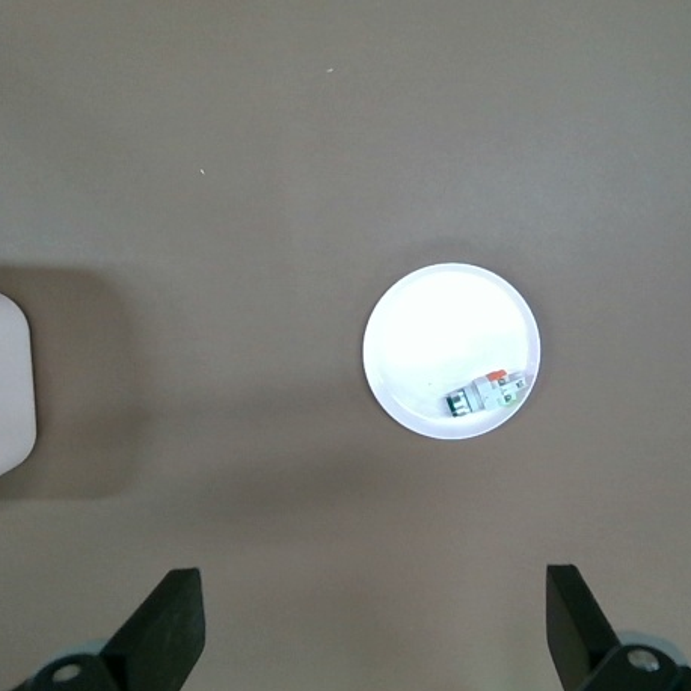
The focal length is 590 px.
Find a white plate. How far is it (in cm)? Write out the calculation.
Location: (435, 340)
Edges: (362, 351), (539, 351)
Size in the image = 539 − 362 = 177 px
Physical size ≈ 18.5 cm
Depth = focal length × physical size / size in the image = 590 × 18.5 / 177 = 61.7 cm
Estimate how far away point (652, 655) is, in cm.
10.4
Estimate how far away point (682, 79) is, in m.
0.585
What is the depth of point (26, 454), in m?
0.618
